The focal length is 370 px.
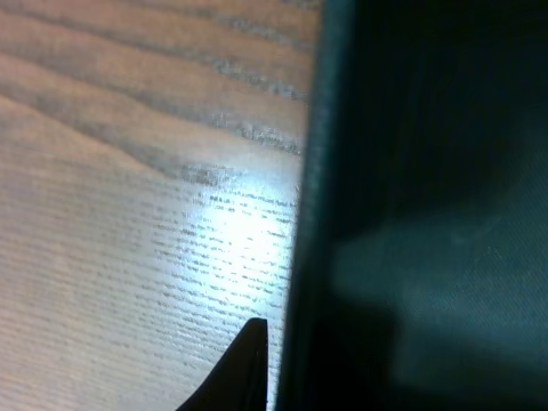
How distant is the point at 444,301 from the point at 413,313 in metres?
0.010

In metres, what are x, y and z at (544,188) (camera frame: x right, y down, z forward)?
(0.072, -0.004, 0.097)

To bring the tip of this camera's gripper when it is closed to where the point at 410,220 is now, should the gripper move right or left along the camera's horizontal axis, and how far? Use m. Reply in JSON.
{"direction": "right", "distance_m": 0.038}

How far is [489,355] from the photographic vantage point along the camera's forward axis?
0.115m

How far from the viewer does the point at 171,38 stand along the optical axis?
0.356 ft

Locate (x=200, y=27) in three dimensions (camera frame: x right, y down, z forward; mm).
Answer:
(-21, -50, 106)

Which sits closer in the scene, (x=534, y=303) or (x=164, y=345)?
(x=534, y=303)

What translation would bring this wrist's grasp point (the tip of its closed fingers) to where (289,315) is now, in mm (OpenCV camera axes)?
(4, 4, 33)

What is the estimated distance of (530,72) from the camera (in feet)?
0.293

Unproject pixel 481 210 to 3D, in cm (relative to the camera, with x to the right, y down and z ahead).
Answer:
(5.8, 0.1, 10.3)

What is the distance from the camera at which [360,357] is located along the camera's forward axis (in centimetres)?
12.6

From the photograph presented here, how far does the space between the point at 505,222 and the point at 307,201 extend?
0.056 metres

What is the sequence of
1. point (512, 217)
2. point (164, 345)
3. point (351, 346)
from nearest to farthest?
1. point (512, 217)
2. point (351, 346)
3. point (164, 345)

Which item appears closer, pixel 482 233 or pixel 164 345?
pixel 482 233

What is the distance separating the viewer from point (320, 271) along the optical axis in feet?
0.392

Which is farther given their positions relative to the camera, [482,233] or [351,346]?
[351,346]

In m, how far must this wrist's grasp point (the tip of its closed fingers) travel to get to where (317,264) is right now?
0.031

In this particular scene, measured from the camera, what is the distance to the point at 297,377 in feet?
0.438

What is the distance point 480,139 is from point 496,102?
10mm

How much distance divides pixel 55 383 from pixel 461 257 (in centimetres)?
17.8

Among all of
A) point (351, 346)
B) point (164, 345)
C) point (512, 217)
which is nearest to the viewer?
point (512, 217)

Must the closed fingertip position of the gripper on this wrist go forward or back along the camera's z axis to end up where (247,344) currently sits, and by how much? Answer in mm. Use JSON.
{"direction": "back", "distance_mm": 18}

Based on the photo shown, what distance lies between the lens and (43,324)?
0.519 ft

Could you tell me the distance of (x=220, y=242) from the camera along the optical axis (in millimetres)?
126

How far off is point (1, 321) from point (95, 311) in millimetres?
50

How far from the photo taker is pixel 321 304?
123 mm

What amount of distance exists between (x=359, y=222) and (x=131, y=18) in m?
0.090
